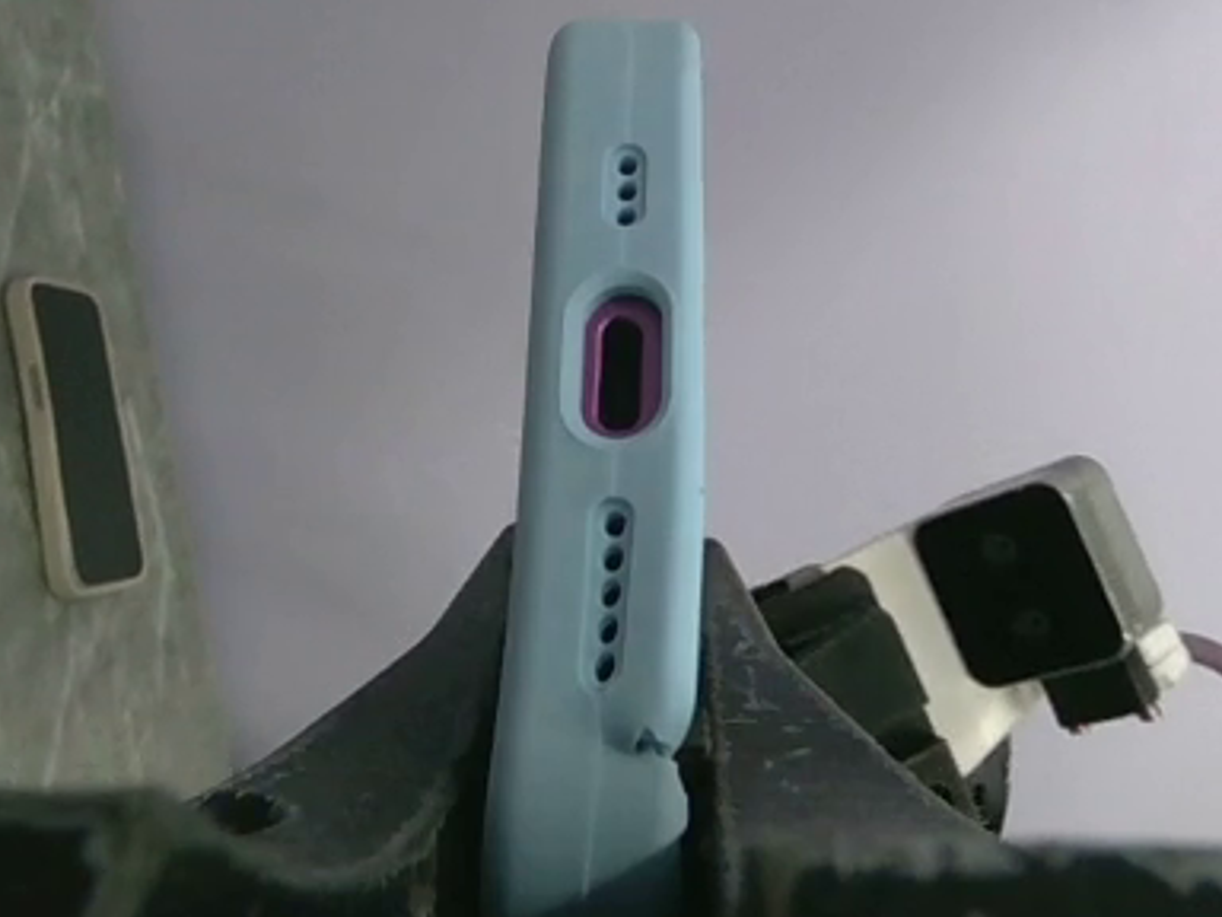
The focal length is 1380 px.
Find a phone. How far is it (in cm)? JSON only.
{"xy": [606, 552], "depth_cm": 9.4}
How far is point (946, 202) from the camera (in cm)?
81.5
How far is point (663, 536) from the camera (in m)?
0.093
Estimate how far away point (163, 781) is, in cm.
70.5
